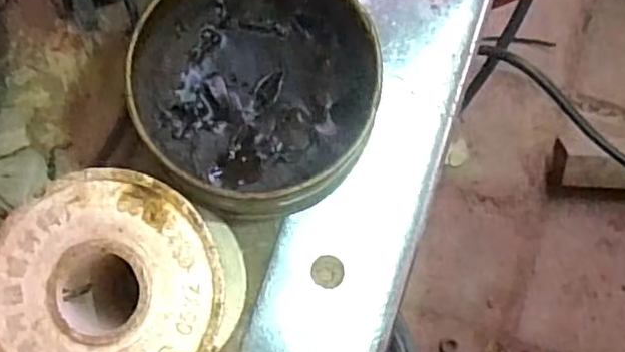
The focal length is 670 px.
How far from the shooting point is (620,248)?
20.48 inches

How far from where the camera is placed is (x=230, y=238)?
0.20 meters

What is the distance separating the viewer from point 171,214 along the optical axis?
0.494ft

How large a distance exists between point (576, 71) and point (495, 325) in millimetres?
210

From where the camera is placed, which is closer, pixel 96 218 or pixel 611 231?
pixel 96 218

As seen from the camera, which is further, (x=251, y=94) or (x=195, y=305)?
(x=251, y=94)

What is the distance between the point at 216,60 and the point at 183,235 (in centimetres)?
5.8

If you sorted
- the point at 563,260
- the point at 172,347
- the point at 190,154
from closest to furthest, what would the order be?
the point at 172,347 < the point at 190,154 < the point at 563,260

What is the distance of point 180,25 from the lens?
0.604 ft

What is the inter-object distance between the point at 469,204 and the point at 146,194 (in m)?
0.41

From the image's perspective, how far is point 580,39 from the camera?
542 mm

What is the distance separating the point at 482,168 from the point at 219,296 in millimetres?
414

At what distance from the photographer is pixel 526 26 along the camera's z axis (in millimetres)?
542

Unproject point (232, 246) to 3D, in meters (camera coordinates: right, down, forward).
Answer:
(-0.023, 0.021, 0.195)

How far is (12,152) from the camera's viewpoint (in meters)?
0.20

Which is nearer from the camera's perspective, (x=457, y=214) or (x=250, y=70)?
(x=250, y=70)

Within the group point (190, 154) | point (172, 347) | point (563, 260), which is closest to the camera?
point (172, 347)

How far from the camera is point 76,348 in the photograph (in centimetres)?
14.6

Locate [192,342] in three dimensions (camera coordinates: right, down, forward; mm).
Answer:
(-27, 37, 148)

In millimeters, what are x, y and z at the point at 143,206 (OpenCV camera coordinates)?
(-38, 7, 151)

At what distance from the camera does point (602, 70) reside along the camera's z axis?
1.761ft
